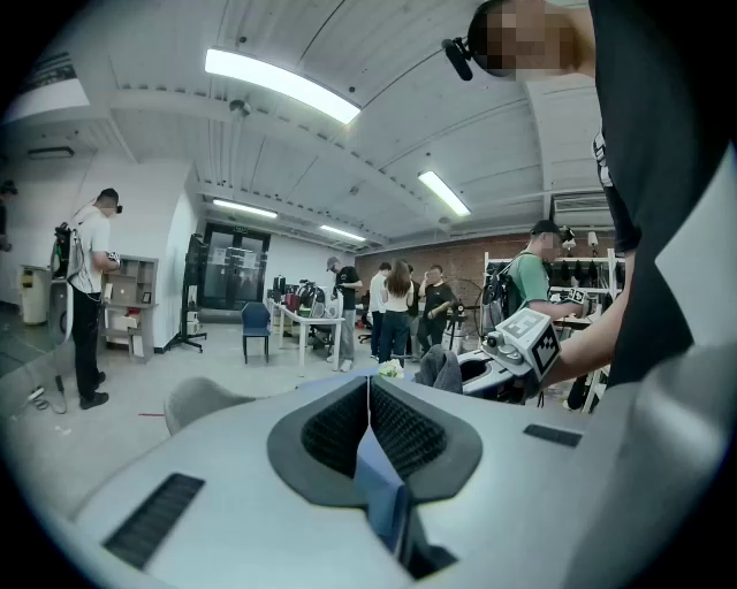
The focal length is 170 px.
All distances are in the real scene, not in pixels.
- distance from point (227, 381) to point (234, 167): 3.2m.
- point (227, 381)/point (343, 345) farther from lens: Point (343, 345).
- farther object (point (229, 221) | point (371, 169)): Point (229, 221).
- camera depth of point (234, 167): 2.1m.
